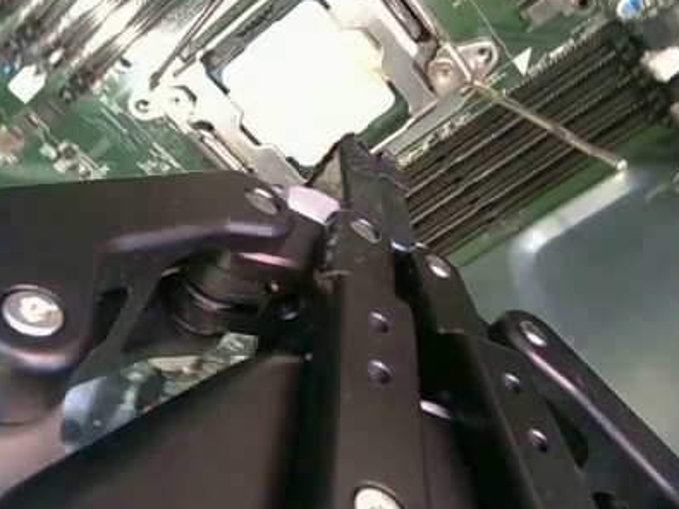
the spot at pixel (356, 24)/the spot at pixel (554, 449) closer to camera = spot at pixel (554, 449)
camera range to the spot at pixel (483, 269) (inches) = 9.8
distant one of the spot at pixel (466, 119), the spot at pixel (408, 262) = spot at pixel (466, 119)
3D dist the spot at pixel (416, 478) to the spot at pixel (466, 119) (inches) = 6.6
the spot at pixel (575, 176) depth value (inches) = 9.2
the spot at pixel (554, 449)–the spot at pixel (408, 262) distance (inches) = 2.2
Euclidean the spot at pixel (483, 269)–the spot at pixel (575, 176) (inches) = 1.8
